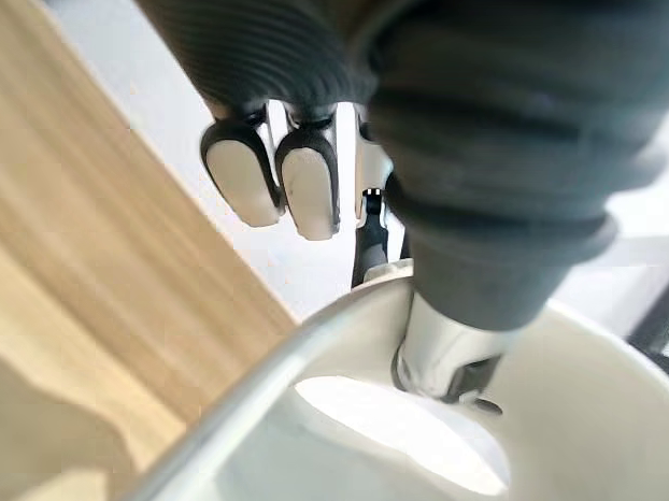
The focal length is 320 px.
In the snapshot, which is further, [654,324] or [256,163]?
[654,324]

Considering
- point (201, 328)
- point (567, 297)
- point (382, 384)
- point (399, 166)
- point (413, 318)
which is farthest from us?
point (567, 297)

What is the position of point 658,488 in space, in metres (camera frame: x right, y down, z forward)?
(0.103, 0.075, 0.094)

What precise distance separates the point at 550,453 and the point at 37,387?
6.73 inches

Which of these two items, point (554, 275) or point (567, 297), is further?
point (567, 297)

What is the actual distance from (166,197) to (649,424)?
186mm

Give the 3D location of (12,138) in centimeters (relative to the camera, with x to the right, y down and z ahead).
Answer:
(-11.4, -4.0, 11.8)

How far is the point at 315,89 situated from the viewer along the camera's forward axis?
7.2 cm

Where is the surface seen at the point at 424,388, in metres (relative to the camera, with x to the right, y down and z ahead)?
(0.025, 0.038, 0.087)

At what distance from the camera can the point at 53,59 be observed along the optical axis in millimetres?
122

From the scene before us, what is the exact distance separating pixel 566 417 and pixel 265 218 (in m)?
0.125

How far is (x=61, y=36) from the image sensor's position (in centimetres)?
12.3

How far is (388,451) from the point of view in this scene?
135 mm

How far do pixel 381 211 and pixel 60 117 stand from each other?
0.123 meters

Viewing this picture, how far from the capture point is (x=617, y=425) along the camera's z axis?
0.098 meters

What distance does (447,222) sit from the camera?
0.186 feet

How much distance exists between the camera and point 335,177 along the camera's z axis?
0.099m

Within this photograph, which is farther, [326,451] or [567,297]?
[567,297]

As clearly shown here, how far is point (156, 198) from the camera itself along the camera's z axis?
0.435 ft

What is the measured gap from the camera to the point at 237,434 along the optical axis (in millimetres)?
60

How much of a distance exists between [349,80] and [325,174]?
33mm

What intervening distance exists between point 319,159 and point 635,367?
112mm

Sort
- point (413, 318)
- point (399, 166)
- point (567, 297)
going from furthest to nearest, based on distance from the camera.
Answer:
point (567, 297) > point (413, 318) > point (399, 166)
